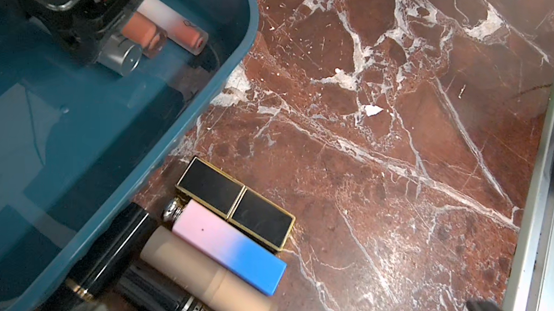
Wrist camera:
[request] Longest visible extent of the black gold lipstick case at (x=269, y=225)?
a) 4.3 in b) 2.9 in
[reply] b)
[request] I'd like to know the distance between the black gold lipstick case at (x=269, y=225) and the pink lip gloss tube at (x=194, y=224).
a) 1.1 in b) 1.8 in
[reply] b)
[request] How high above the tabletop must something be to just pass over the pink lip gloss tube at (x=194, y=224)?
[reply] 0.8 in
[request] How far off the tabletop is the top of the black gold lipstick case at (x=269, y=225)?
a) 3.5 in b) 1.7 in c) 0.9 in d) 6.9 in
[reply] c)
